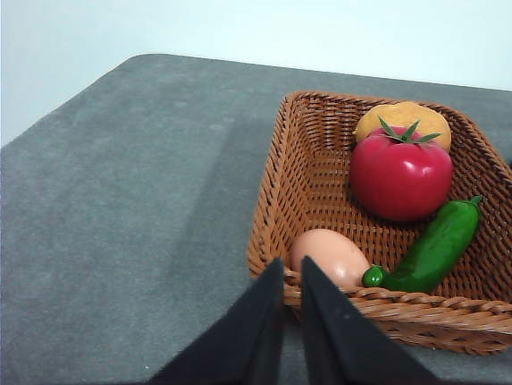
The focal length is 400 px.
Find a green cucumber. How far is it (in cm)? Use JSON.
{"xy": [436, 243], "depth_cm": 28.2}
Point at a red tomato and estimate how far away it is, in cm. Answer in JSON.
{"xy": [401, 175], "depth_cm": 31.0}
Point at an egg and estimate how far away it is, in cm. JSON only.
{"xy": [329, 255], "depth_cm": 24.7}
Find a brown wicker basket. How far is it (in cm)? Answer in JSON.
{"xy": [298, 171], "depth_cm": 35.1}
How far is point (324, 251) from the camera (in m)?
0.249
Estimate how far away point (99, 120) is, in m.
0.469
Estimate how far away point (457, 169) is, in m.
0.396
